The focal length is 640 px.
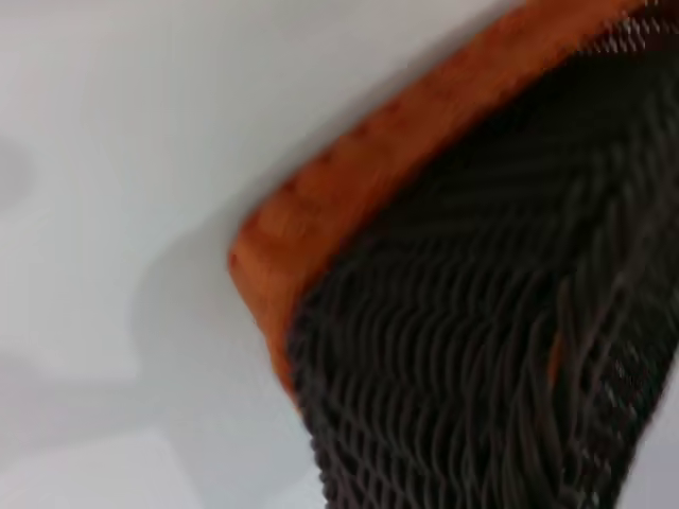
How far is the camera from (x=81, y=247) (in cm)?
26.3

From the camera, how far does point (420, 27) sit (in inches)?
12.74

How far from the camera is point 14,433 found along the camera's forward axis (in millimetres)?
277

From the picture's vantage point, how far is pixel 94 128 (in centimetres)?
24.8

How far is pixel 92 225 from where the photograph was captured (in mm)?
263

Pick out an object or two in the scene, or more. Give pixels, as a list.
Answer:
- brown weave [477, 350]

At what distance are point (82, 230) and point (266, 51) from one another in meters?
0.109

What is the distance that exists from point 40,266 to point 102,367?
0.059 meters

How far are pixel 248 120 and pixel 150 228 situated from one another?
6.5cm

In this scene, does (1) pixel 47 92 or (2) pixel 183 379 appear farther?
(2) pixel 183 379

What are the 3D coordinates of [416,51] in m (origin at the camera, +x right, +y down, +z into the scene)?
(0.035, -0.104, 0.329)

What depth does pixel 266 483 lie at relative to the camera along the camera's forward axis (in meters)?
0.400

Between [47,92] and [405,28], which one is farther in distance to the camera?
[405,28]

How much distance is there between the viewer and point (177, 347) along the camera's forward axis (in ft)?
1.029

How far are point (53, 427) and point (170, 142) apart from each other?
0.450ft

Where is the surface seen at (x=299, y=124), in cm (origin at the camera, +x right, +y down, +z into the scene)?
(-2.2, -6.3, 30.6)

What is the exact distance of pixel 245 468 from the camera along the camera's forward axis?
1.252 ft
